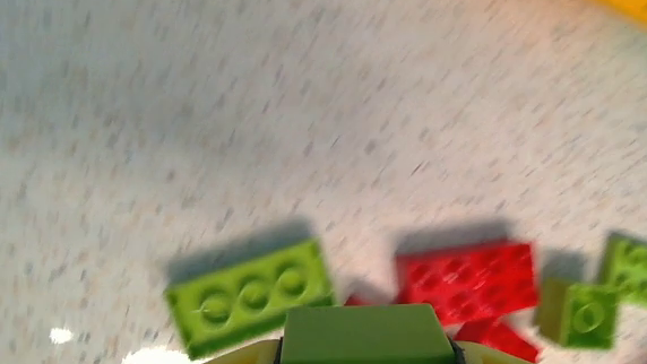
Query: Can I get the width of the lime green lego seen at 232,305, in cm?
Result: 3.0
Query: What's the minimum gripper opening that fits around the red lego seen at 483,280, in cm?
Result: 3.2
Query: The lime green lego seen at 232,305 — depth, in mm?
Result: 176
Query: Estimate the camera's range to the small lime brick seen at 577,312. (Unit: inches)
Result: 8.3
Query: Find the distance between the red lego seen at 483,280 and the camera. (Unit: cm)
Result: 19.8
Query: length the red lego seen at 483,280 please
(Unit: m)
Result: 0.064
